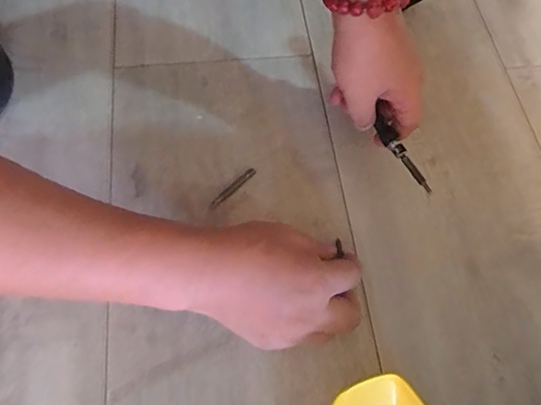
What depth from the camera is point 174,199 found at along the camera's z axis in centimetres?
37.8

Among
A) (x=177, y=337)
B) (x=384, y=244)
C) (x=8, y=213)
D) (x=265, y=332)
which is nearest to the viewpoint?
(x=8, y=213)

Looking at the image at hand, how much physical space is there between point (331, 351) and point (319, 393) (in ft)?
0.10

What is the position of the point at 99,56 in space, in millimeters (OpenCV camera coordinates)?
(-173, -148, 444)

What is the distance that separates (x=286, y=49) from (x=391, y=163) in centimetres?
16.6

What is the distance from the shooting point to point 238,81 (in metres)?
0.44

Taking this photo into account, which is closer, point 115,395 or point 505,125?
point 115,395

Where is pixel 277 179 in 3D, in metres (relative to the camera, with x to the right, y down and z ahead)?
(0.006, -0.020, 0.393)

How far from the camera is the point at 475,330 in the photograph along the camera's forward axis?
0.34 meters

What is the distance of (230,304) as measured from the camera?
0.29 m

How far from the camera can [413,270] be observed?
1.196 ft

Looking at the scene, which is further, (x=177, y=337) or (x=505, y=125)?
(x=505, y=125)

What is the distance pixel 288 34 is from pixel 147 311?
1.029ft

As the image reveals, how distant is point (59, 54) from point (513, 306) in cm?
48.1

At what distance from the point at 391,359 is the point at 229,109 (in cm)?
26.4

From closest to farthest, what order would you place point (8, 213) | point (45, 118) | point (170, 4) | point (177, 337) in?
point (8, 213) → point (177, 337) → point (45, 118) → point (170, 4)

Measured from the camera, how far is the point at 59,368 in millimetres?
320

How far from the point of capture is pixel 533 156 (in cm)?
42.1

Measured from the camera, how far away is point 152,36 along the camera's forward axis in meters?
0.46

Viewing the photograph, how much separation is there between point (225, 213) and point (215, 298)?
4.11 inches

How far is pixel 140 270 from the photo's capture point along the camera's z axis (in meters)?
0.27

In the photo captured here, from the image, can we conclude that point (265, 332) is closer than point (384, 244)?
Yes

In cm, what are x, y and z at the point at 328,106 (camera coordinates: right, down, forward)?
(5.7, -9.5, 43.0)
